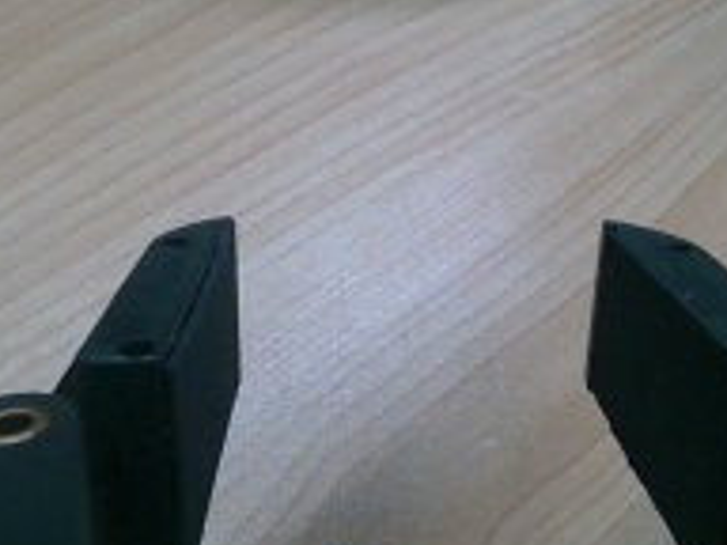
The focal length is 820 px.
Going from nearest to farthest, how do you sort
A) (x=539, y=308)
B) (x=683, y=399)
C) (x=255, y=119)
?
1. (x=683, y=399)
2. (x=539, y=308)
3. (x=255, y=119)

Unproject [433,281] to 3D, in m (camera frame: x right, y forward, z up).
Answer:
(0.013, 0.157, -0.002)

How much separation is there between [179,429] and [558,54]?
0.151 m

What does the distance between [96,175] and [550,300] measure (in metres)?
0.093

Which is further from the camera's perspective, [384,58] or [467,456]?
[384,58]

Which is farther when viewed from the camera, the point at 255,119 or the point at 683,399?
the point at 255,119

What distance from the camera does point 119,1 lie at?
19.6 centimetres

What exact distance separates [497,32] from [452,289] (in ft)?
0.251

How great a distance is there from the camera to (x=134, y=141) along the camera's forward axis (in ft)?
0.562

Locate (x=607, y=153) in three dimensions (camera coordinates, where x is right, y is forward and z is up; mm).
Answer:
(53, 178, 26)

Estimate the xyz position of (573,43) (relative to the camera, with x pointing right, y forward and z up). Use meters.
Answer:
(0.051, 0.199, 0.056)

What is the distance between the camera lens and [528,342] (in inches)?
5.93

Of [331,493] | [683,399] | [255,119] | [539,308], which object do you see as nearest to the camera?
[683,399]

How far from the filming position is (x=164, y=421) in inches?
2.90

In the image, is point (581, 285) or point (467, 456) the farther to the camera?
point (581, 285)

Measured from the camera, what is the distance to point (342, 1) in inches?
7.94

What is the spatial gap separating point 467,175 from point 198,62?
6.7 cm

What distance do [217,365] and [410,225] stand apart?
80 mm

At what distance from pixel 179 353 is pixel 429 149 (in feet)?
0.362

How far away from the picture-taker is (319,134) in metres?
0.176

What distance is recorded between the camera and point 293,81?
0.605ft

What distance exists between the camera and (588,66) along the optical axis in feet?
0.637

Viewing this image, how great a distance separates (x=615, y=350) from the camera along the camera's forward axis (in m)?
0.096
